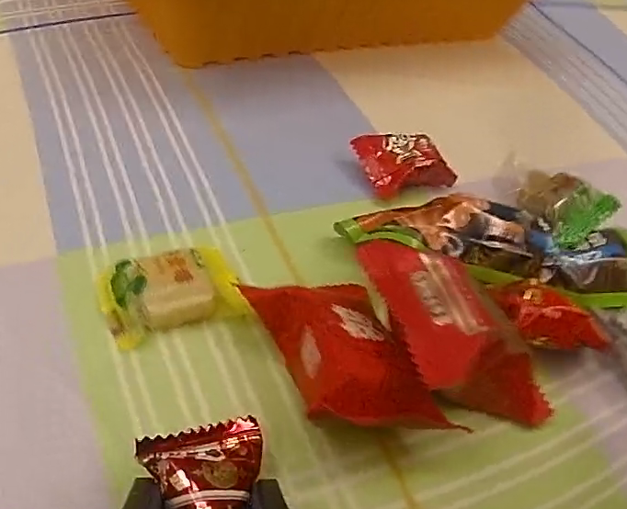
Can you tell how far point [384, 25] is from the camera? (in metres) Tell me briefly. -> Maybe 0.352 meters.
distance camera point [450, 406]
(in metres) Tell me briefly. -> Looks like 0.205 meters.
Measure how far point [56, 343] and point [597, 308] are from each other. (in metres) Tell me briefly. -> I get 0.181 meters.
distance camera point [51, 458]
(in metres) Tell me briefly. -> Approximately 0.169 meters.
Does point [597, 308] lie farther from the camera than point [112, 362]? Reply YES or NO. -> YES
